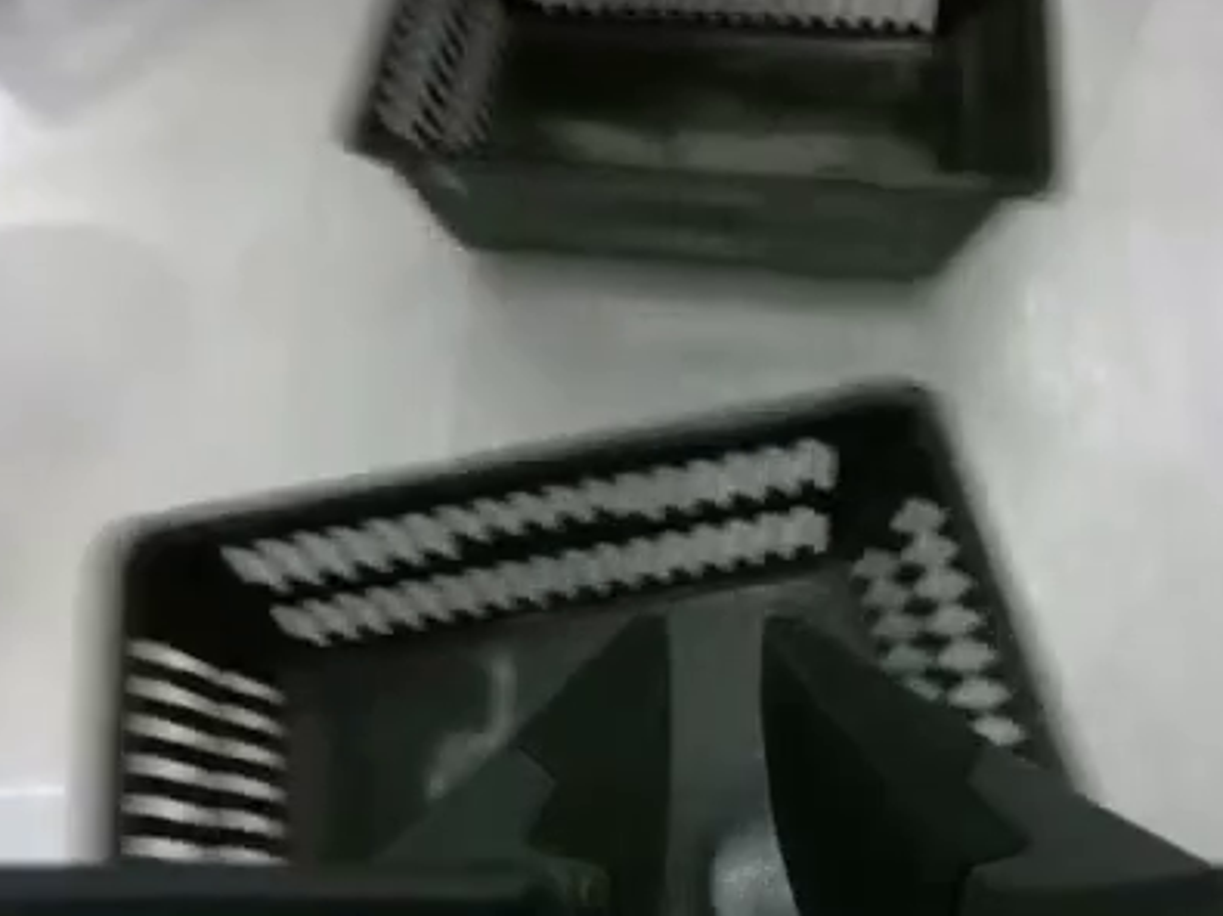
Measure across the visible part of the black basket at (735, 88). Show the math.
True size ≈ 15.3 cm
Opposite edges: (366, 97), (1051, 97)
Apparent size = 1051 − 366 = 685 px
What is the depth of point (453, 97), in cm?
26.5
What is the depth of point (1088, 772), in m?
0.20
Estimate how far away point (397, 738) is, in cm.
21.4
